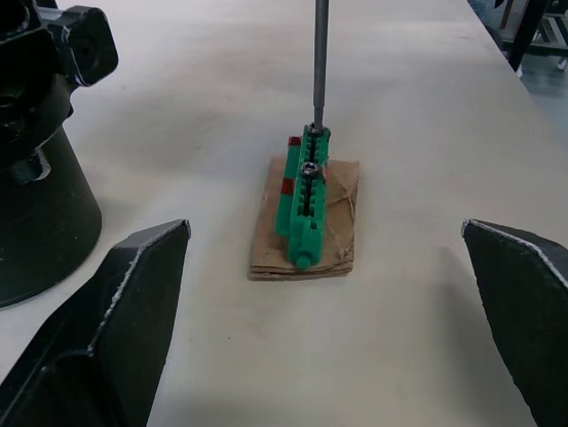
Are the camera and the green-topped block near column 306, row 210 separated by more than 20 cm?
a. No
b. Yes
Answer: a
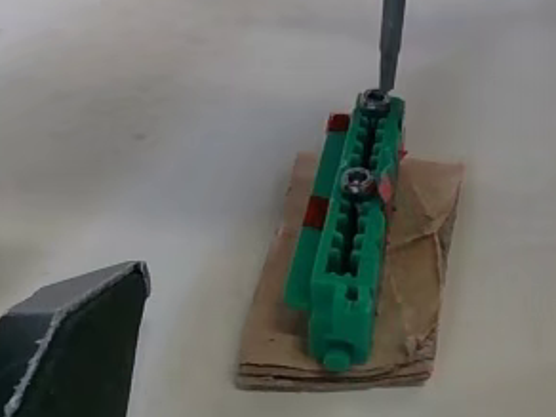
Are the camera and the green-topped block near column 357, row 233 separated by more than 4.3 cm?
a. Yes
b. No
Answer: a
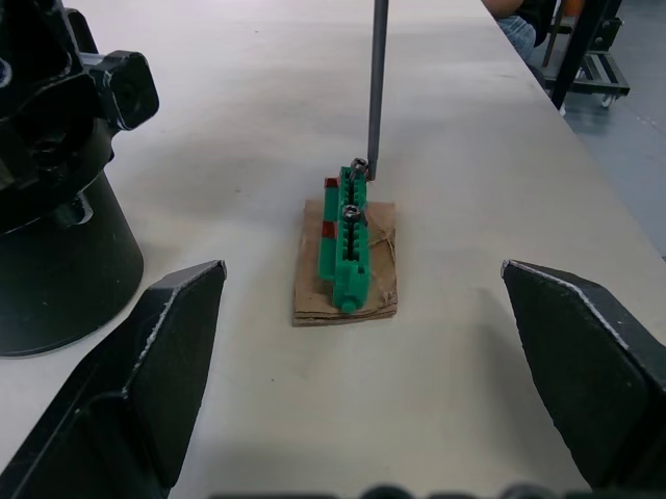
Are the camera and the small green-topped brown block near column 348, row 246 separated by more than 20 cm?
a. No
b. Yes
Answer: a
